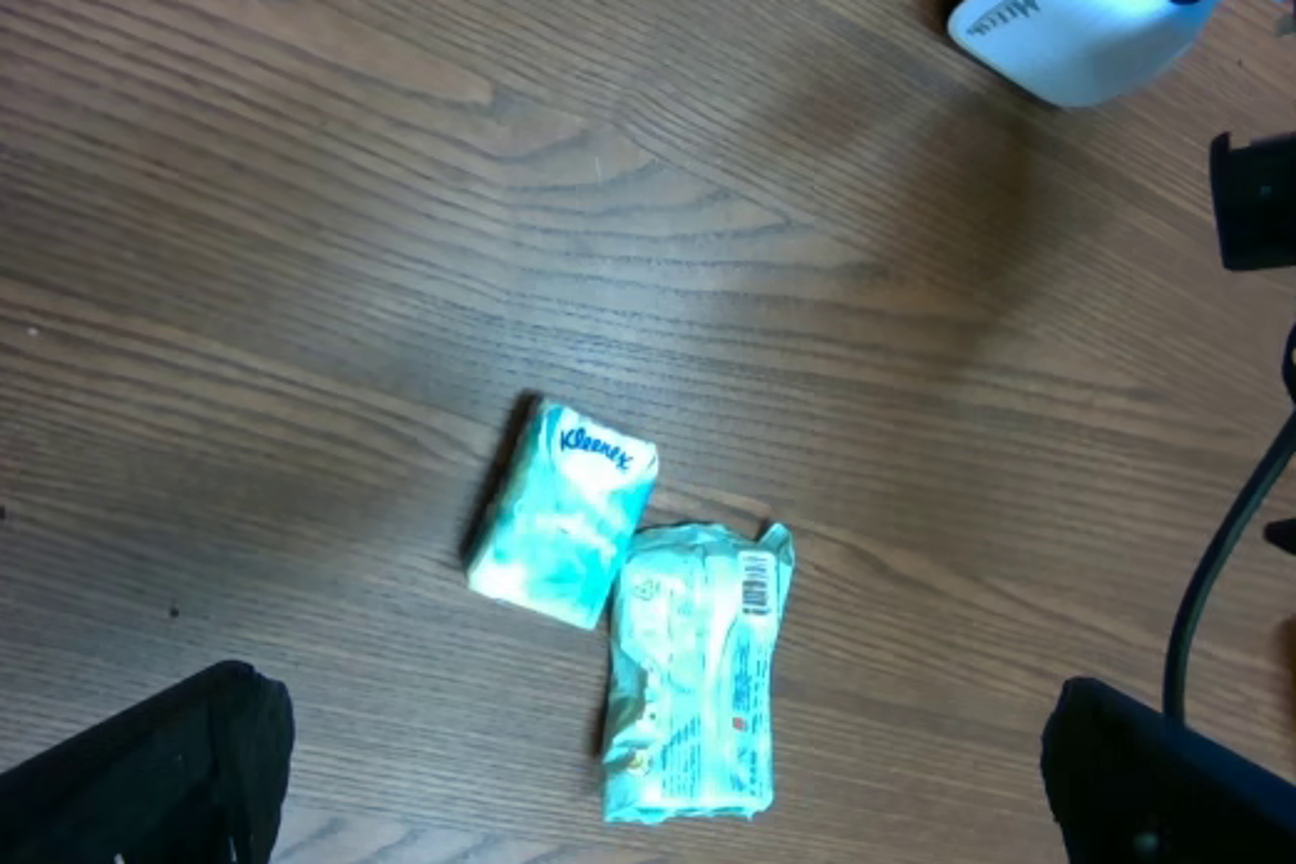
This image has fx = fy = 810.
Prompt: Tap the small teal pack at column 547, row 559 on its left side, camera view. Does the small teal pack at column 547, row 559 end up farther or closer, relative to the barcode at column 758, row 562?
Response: Closer.

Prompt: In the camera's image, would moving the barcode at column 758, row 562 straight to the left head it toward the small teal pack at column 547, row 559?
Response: Yes.

